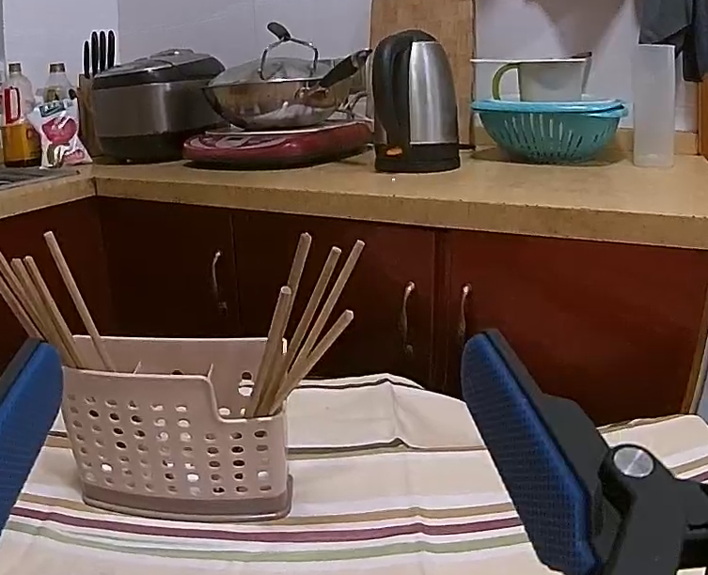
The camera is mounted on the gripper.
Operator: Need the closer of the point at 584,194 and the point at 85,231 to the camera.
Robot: The point at 584,194.
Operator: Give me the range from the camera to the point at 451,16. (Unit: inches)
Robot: 45.5 inches.
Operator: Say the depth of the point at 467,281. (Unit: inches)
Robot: 30.2 inches.
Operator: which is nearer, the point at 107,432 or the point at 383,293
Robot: The point at 107,432.
